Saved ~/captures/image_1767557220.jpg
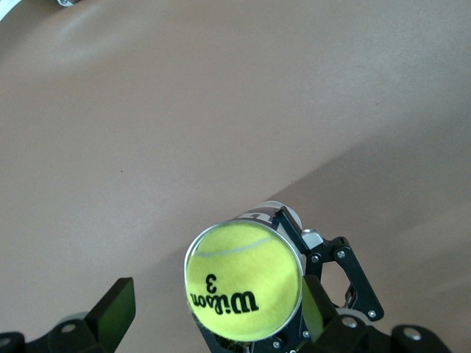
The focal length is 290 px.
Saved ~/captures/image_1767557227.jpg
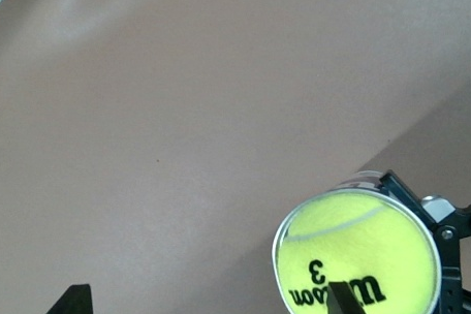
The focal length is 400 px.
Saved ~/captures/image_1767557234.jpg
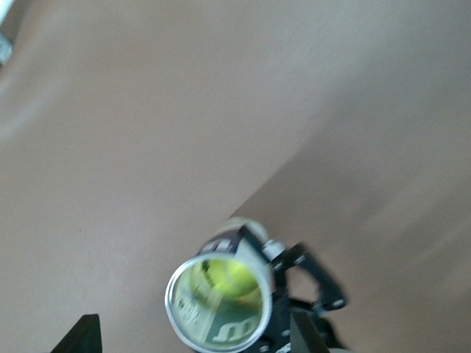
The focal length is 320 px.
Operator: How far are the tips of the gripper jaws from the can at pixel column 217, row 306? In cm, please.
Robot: Approximately 13.7cm.
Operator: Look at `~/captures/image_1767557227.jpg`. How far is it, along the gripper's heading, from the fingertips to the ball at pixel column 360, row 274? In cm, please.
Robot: Approximately 2.2cm.
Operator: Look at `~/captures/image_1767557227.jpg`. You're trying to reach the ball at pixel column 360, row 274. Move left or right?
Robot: Right.
